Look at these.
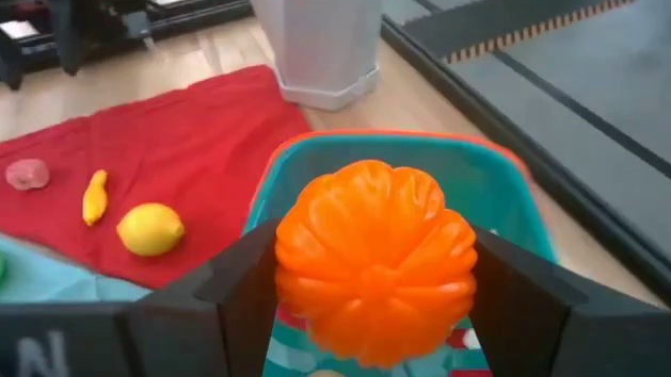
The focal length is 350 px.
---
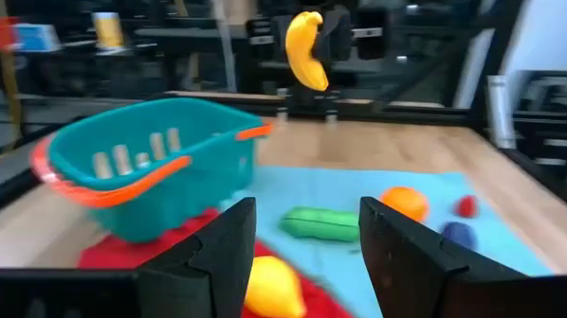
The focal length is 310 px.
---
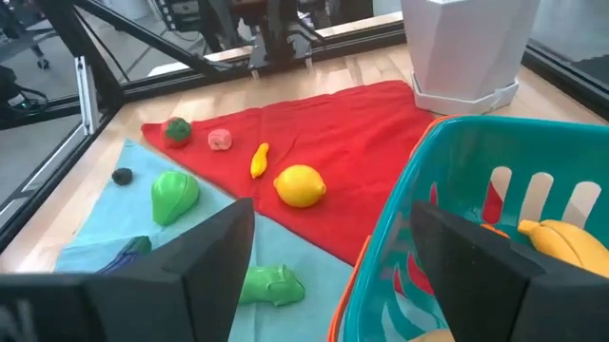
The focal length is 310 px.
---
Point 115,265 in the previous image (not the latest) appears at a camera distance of 10.9 in.
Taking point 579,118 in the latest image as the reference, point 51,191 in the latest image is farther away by 5.0 in.
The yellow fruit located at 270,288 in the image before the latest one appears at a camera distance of 9.1 in.
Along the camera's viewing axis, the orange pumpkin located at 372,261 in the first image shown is 3.3 in out.
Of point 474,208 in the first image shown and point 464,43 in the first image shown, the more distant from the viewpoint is point 464,43 in the first image shown.
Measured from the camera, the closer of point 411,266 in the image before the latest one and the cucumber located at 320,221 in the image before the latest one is point 411,266 in the image before the latest one.
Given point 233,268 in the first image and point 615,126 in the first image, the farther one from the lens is point 615,126 in the first image.
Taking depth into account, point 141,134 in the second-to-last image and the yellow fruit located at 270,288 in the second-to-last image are 11.1 in apart.
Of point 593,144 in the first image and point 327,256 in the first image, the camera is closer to point 327,256 in the first image.
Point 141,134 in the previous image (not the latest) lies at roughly 16.0 in from the camera.
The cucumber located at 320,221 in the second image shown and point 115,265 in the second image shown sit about 7.8 in from each other.
